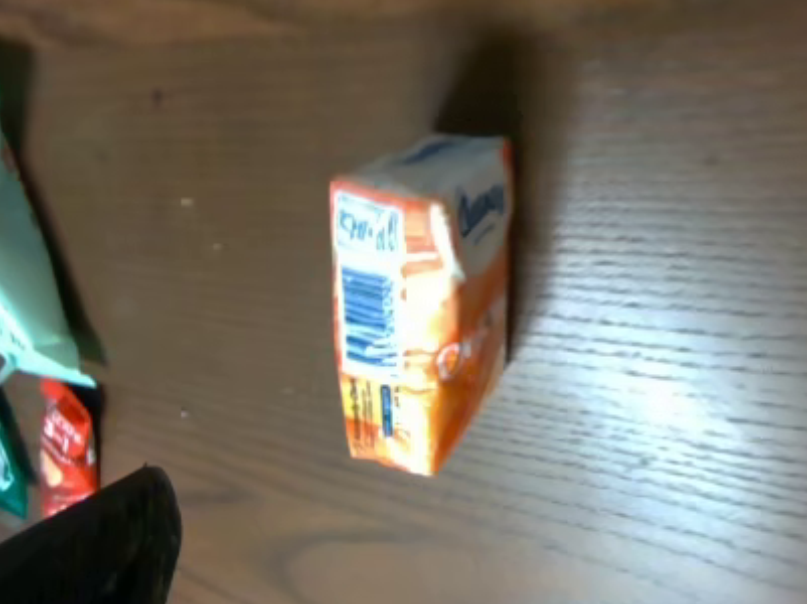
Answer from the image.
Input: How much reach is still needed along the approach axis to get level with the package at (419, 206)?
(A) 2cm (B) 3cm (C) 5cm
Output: C
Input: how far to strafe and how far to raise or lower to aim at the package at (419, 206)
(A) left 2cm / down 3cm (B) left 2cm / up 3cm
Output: B
